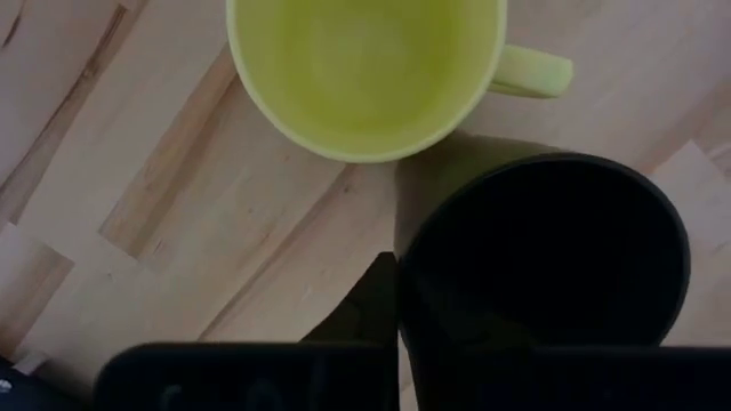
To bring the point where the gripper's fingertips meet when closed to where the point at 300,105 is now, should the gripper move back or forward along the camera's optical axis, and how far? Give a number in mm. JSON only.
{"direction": "forward", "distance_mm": 26}

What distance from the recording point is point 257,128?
0.208 meters

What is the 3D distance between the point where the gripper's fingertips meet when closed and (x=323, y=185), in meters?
0.119

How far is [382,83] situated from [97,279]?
0.219 meters

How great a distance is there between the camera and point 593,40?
192mm

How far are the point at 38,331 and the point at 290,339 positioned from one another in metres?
0.173

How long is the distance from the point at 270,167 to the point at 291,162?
13 millimetres

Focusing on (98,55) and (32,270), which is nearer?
(98,55)

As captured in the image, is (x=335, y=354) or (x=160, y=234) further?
(x=160, y=234)

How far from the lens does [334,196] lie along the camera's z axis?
220mm

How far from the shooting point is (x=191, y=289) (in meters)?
0.241

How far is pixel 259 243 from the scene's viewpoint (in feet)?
0.756

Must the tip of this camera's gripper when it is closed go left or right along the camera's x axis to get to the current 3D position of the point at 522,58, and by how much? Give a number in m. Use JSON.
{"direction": "right", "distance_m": 0.041}

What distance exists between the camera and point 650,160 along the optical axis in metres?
0.212

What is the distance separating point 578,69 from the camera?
0.196 m

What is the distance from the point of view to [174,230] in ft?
0.746

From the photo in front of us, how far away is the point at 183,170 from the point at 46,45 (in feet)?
0.304

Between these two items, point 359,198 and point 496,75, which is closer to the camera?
point 496,75

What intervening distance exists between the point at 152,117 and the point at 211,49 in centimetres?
5.2

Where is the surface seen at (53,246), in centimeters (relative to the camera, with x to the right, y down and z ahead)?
(-19.9, 2.3, 23.1)

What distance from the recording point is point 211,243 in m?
0.230

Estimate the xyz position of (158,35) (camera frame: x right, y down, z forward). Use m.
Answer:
(-0.111, -0.091, 0.193)

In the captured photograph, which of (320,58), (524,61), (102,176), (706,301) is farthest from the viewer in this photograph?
(706,301)

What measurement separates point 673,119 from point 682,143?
16 millimetres

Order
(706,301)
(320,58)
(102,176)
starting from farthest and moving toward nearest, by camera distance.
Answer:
1. (706,301)
2. (102,176)
3. (320,58)

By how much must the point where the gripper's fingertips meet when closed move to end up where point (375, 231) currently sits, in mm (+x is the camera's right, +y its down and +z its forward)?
(-6, -5, 118)

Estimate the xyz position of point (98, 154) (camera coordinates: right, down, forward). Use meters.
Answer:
(-0.157, -0.032, 0.213)
